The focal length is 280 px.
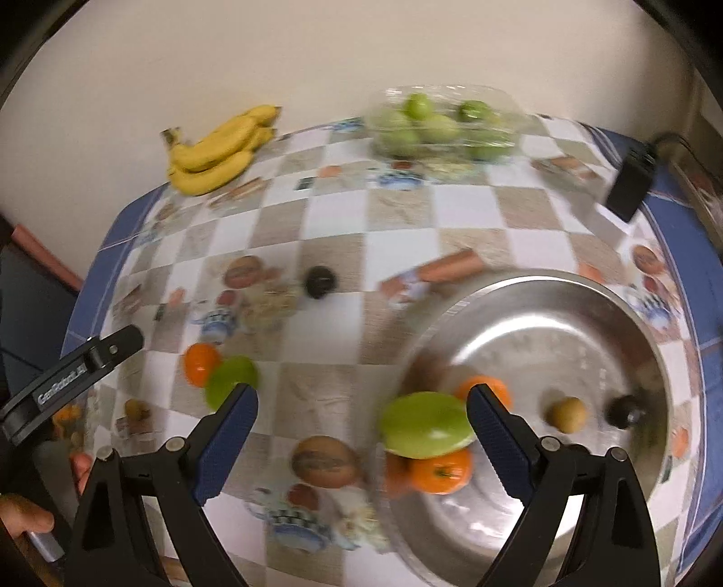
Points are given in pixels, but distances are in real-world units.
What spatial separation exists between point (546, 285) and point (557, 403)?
3.40 inches

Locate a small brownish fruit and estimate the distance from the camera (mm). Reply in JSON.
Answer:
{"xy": [566, 414], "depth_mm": 134}

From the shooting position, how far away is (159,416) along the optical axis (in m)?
0.22

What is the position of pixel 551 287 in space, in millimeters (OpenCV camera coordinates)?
(137, -17, 164)

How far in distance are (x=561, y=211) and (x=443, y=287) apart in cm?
16.4

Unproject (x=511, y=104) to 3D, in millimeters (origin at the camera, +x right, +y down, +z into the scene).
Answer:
(188, -256, 235)

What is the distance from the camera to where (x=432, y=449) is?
126 mm

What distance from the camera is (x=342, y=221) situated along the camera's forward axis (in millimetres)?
265

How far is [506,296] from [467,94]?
304mm

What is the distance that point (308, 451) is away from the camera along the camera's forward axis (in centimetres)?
18.4

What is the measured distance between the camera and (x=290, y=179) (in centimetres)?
32.0

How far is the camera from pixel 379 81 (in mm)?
306

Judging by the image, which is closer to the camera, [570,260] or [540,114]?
[570,260]

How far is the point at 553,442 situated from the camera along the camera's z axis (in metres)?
0.06

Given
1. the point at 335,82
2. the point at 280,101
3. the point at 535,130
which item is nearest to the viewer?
the point at 535,130

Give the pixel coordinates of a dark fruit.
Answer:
(624, 411)

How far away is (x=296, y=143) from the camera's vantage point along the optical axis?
367 mm

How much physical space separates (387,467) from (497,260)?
18.2 cm

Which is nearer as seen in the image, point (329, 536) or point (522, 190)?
point (329, 536)
